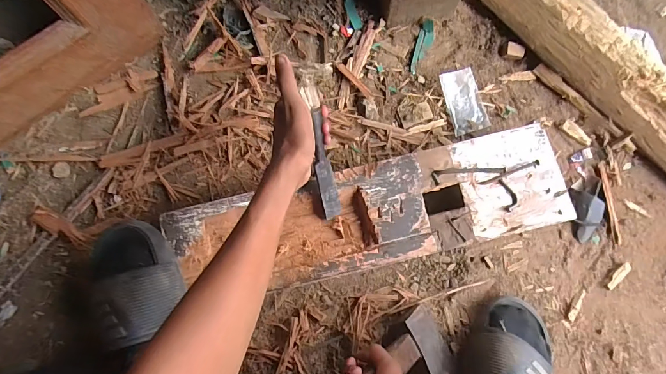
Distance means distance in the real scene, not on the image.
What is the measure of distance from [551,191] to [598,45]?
9.41 inches

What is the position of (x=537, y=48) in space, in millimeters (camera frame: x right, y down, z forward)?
(319, -216, 578)

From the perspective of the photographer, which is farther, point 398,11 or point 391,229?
point 398,11

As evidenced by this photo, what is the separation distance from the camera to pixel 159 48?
23.42 inches

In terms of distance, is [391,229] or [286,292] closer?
[391,229]

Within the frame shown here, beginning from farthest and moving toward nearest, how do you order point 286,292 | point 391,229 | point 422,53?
1. point 422,53
2. point 286,292
3. point 391,229

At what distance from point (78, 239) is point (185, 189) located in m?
0.155

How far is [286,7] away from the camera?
0.602 meters

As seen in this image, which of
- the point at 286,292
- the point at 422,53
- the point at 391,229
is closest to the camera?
the point at 391,229

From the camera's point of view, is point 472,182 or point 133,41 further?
point 133,41

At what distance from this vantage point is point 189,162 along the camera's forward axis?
560 mm

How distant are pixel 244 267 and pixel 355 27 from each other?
45.7cm

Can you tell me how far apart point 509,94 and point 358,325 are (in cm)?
42.5

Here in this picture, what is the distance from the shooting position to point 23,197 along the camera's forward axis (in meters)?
0.544

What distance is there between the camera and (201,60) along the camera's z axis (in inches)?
23.17

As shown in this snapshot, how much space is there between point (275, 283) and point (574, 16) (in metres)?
0.578

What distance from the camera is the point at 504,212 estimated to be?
496 millimetres

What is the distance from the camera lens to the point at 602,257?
0.549 meters

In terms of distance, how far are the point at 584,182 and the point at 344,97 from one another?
388 millimetres

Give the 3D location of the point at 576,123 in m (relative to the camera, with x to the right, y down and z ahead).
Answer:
(0.379, -0.099, 0.577)

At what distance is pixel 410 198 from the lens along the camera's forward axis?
0.501m

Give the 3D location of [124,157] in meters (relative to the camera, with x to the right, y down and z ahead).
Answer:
(-0.308, -0.043, 0.548)

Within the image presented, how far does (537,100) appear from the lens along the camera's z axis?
1.926 ft
